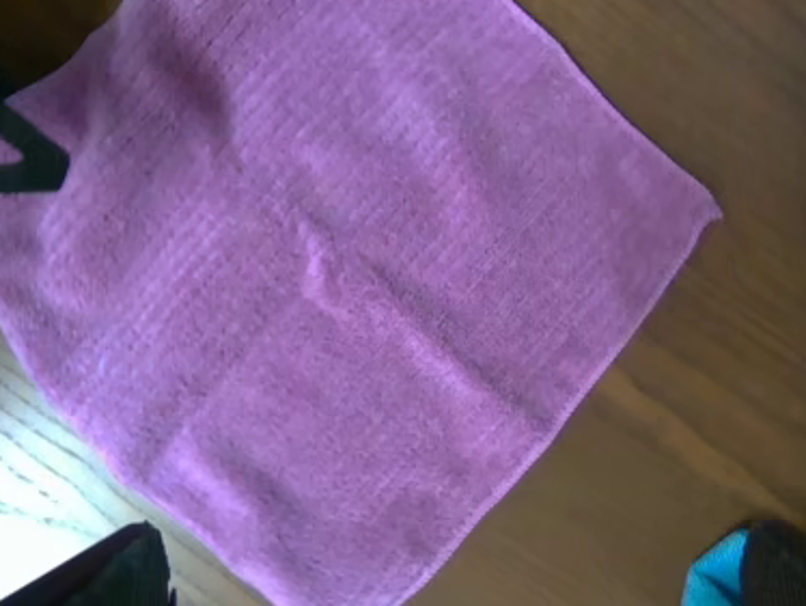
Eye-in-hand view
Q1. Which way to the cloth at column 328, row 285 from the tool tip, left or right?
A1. Left, judging by the image.

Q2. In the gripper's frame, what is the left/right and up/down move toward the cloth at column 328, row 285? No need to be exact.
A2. Move 6cm to the left and 6cm down.

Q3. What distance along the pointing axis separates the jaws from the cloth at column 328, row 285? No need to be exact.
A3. Close to 24cm.

